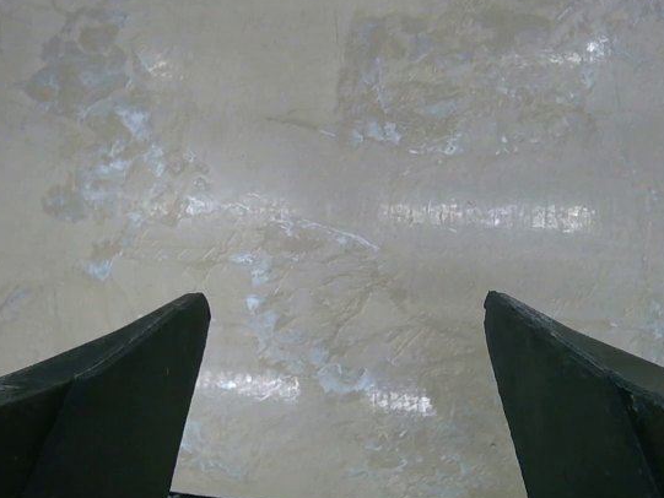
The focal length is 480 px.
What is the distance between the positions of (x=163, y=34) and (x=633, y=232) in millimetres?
308

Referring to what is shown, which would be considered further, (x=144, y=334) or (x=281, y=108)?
(x=281, y=108)

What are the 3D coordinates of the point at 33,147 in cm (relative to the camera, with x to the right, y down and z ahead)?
(-20.6, -7.0, 33.7)

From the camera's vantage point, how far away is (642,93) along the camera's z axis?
250 mm

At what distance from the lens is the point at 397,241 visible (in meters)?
0.278

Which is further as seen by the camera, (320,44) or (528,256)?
(320,44)

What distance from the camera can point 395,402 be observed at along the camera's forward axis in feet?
0.910

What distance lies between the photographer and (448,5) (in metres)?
0.274

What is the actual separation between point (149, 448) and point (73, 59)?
313 millimetres

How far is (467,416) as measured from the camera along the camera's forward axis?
26.8cm

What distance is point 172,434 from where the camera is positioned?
0.404ft

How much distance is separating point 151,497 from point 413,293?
189 millimetres

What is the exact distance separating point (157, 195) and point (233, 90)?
3.28 inches

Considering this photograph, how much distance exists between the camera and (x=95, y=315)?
324 mm

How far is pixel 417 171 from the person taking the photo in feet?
0.907

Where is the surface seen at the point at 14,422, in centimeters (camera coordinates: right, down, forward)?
(-4.4, 2.4, 6.7)

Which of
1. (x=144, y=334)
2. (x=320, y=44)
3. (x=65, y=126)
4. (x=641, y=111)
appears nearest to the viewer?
(x=144, y=334)

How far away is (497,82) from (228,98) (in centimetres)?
16.2

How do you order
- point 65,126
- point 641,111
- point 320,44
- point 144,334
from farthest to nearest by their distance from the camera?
point 65,126, point 320,44, point 641,111, point 144,334

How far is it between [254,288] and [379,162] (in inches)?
4.23

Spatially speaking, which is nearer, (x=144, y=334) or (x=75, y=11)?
(x=144, y=334)

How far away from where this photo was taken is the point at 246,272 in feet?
0.983

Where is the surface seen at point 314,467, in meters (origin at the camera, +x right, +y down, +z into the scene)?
(-0.010, 0.131, 0.288)
